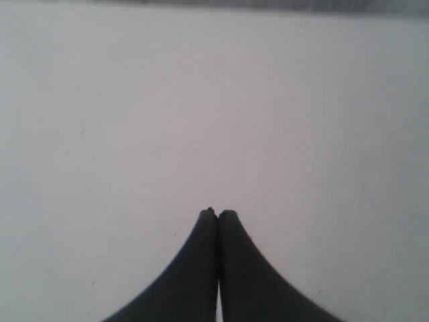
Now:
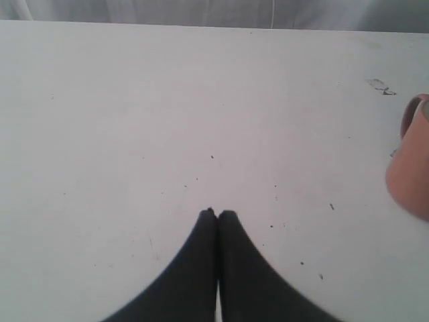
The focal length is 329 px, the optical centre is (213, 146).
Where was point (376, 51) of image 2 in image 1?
out of view
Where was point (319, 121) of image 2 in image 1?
[380, 188]
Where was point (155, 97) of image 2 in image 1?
[193, 142]
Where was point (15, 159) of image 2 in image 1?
[51, 234]
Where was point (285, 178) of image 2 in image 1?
[338, 281]
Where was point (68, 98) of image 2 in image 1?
[102, 141]
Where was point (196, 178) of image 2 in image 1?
hidden
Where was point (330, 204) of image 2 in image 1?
out of view
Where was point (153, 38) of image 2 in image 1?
[191, 45]
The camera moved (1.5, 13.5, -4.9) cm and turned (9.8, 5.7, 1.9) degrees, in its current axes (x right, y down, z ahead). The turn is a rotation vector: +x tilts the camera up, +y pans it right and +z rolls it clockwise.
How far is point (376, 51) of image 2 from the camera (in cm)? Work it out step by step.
Same point in image 1: out of view, so can't triangulate
Depth ≈ 60.7 cm
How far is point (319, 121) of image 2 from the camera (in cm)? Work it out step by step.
Same point in image 1: (380, 188)
Lens distortion: small
Without the rotation = (380, 188) rotated by (-9.8, -5.7, -1.9) degrees = (348, 239)
Disparity in y = 239 - 121 = 118 px
Pixels from centre = 239 - 146 = 93 px
Depth = (focal length * move down - pixels from centre * move ahead) / disparity = (329 * 13.5 - 93 * (-4.9)) / 118 = (4441.5 - (-455.7)) / 118 = 4897.2 / 118 = 41.5 cm
